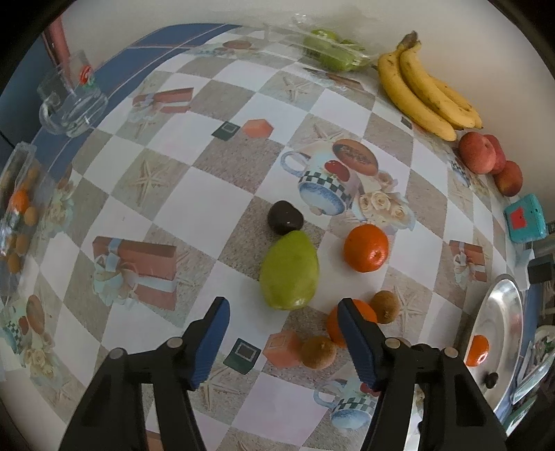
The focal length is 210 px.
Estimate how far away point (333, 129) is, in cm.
20.6
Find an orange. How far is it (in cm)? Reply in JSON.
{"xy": [367, 245], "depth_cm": 14.8}
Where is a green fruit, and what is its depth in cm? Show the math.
Position in the image: (290, 271)
Edge pixels: (289, 232), (289, 309)
Apparent size = 309 − 232 = 77 px
True size ≈ 5.3 cm
Distance from the camera = focal length × true size ÷ apparent size = 210 × 5.3 ÷ 77 = 14.5 cm
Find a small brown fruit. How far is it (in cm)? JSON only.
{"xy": [386, 304], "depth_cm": 14.7}
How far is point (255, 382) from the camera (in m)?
0.138
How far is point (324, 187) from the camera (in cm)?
18.7
